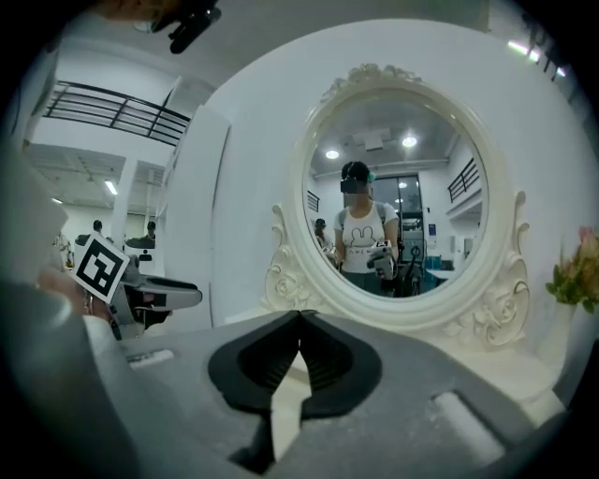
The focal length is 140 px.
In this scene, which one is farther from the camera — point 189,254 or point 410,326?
point 189,254

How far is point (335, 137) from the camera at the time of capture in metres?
0.374

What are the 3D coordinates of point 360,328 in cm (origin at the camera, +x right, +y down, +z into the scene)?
(3.7, 5.4, 7.4)

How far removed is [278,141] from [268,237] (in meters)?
0.373

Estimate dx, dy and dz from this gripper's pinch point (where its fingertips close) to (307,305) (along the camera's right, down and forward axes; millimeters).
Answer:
(23, 112, 230)

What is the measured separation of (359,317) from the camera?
0.253 meters

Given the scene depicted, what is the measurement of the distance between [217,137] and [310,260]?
0.970 metres

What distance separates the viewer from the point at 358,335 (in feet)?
0.219

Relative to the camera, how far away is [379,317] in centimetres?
23.1

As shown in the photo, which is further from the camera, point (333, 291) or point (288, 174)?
point (288, 174)

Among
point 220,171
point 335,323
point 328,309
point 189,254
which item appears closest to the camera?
point 335,323

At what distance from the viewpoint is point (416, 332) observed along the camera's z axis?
192 millimetres

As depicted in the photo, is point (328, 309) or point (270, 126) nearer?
point (328, 309)

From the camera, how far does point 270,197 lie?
0.478 metres

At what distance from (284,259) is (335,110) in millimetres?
480

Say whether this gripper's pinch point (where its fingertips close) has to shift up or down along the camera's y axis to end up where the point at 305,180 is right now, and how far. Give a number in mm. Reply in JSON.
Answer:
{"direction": "up", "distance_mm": 224}

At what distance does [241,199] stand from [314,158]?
0.371 m

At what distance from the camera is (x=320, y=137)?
0.378 metres

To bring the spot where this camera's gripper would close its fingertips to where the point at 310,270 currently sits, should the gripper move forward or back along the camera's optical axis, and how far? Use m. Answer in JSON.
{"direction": "forward", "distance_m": 0.216}

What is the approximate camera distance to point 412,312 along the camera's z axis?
20.2 centimetres

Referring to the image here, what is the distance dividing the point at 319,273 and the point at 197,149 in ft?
2.999

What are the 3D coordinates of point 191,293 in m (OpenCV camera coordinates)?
(-0.172, 0.084, 0.181)

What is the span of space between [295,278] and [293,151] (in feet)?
1.219

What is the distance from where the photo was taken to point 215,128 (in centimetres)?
67.8

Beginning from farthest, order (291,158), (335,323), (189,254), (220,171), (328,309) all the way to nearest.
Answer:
(220,171) > (189,254) > (291,158) > (328,309) > (335,323)

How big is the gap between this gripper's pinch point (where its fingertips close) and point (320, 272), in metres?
0.209

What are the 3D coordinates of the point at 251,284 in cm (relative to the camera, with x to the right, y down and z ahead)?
(-19.2, 17.3, 51.2)
